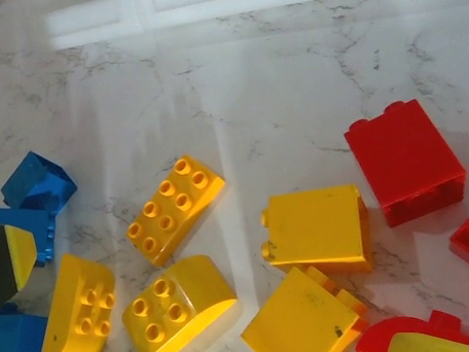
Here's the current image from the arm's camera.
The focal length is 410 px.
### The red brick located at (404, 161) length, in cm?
About 5 cm.

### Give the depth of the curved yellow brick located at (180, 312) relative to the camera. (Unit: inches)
About 8 in.

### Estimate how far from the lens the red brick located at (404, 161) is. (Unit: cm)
About 16 cm.

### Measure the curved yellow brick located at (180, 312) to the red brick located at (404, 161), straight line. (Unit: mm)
About 123 mm.

